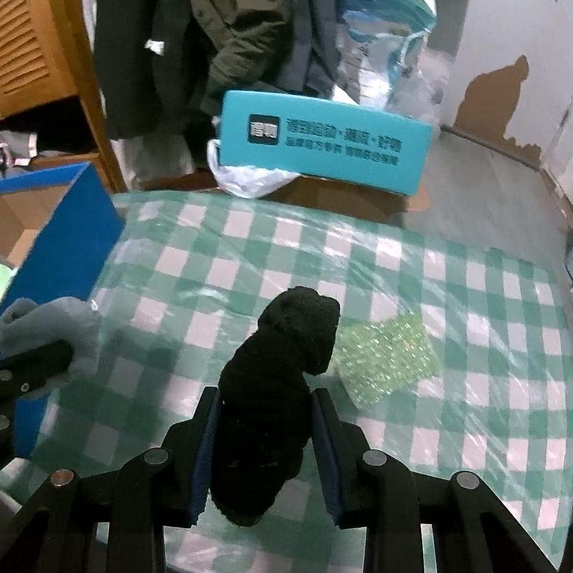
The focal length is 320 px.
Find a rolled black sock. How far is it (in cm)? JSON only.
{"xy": [273, 376], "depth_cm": 11.6}
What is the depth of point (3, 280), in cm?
29.5
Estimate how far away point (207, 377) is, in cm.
29.4
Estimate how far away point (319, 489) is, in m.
0.243
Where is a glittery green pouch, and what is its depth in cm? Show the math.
Location: (387, 351)
Endpoints: (371, 321), (394, 392)
Size in pixels = √((394 - 371)² + (392 - 321)²) = 75 px
True size ≈ 7.3 cm
Depth = focal length × true size / size in pixels = 320 × 7.3 / 75 = 31.1 cm
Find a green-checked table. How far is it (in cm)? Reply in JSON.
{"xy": [458, 294], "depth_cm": 32.4}
